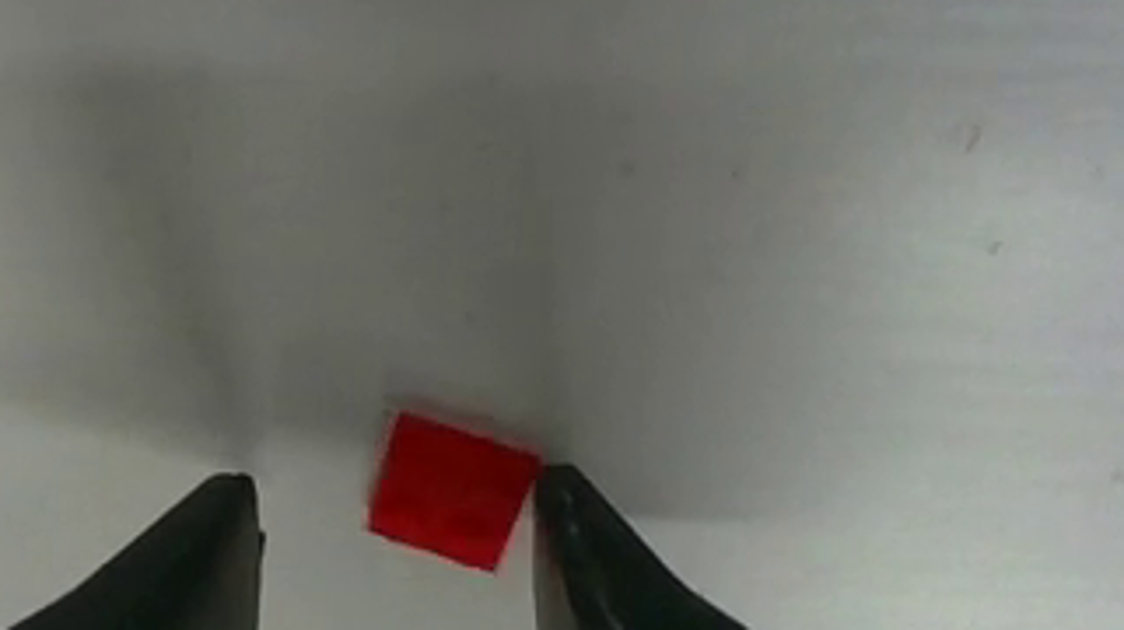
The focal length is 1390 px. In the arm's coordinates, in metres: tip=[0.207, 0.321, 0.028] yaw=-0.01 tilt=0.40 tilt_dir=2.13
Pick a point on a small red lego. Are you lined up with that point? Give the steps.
Small red lego: at (453, 488)
Spot straight below the gripper: (402, 485)
Error right in the picture ≈ 0.005 m
Error up in the picture ≈ 0.000 m
Picture right, in the arm's axes = (cos(yaw), sin(yaw)) = (cos(-0.01), sin(-0.01)) = (1.000, -0.010)
Picture up, in the arm's axes = (-sin(yaw), cos(yaw)) = (0.010, 1.000)
Move = error right * picture right + error up * picture up = 0.005 * (1.000, -0.010) + 0.000 * (0.010, 1.000) = (0.005, 0.000) m
Target = tip + move = (0.207, 0.321) + (0.005, 0.000) = (0.212, 0.321) m
Distance to move = sqrt(0.005^2 + 0.000^2) = 0.005 m
Lined up (within 0.02 m)? 0.005 < 0.02, so yes
